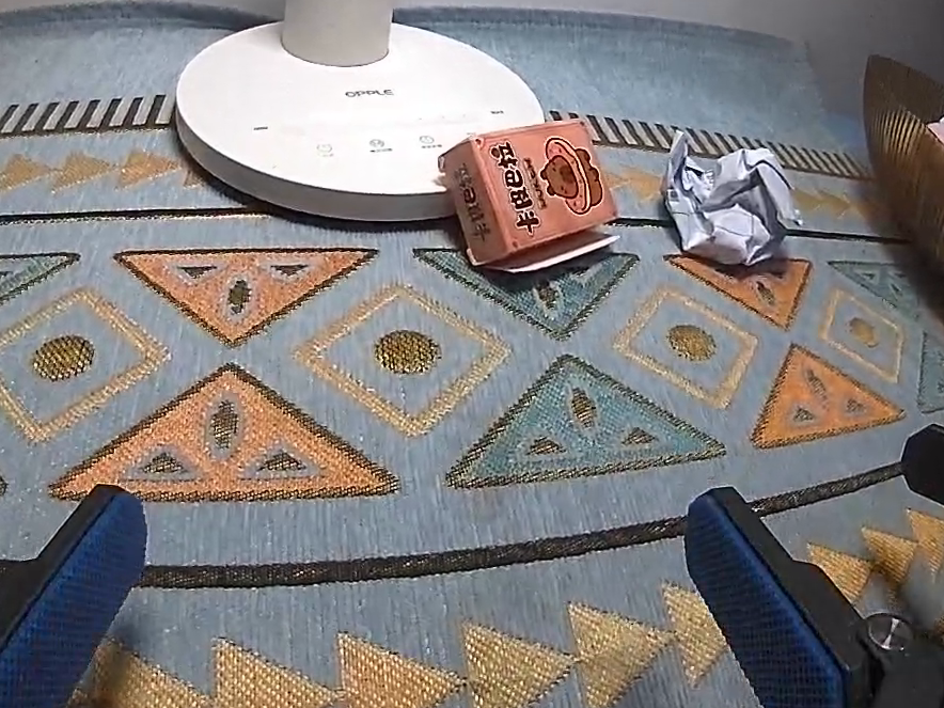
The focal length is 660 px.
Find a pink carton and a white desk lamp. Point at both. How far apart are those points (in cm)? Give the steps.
Pink carton: at (529, 199), depth ≈ 21.1 cm
White desk lamp: at (358, 103), depth ≈ 25.7 cm
Offset across the image ≈ 7.6 cm
Depth offset = 25.7 - 21.1 = 4.6 cm
Straight-line distance = sqrt(offset across the image^2 + depth offset^2) = sqrt(7.6^2 + 4.6^2) = 8.9 cm
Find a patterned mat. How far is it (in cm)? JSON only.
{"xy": [309, 360], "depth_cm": 18.2}
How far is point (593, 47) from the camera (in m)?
0.368
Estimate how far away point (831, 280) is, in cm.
25.5
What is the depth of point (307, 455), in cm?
16.1
